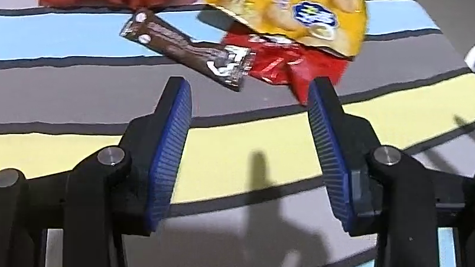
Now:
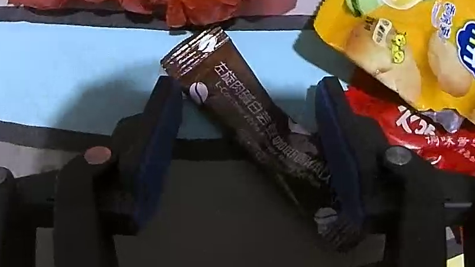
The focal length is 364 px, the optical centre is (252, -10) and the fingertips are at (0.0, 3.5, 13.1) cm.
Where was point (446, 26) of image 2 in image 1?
[285, 3]
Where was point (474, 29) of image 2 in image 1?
[306, 4]
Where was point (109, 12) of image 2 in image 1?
[98, 6]
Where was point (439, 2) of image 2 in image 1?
out of view
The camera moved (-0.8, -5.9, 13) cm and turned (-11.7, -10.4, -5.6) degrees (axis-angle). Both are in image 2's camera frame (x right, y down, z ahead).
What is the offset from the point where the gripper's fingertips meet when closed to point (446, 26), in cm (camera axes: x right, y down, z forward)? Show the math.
Same point in image 1: (285, 3)
Lens distortion: noticeable, but triangulation still works here
Without the rotation = (285, 3) rotated by (11.7, 10.4, 5.6) degrees = (357, -66)
Parallax in y = -66 - 26 = -92 px
Pixels from centre = -66 - (-10) = -56 px
Depth = (focal length × move down - pixels from centre × move ahead) / parallax = (364 × (-5.9) - (-56) × 13) / (-92) = (-2147.6 - (-728)) / (-92) = -1419.6 / (-92) = 15.4 cm
Right of the camera ≈ 9.2 cm
Down from the camera ≈ 1.7 cm
From the fingertips = (right, down, depth) - fingertips = (9.2, 1.7, 15.4) - (0.0, 3.5, 13.1) = (9.2, -1.8, 2.3) cm
If I closed now, would that point be between the fingertips? no
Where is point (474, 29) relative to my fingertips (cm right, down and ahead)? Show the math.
Same point in image 1: (306, 4)
Lens distortion: too large to triangulate
Estimated depth ≈ 14.8 cm
Right of the camera ≈ 10.4 cm
Down from the camera ≈ 1.8 cm
From the fingertips = (right, down, depth) - fingertips = (10.4, 1.8, 14.8) - (0.0, 3.5, 13.1) = (10.4, -1.7, 1.7) cm
If I closed now, would that point be between the fingertips? no
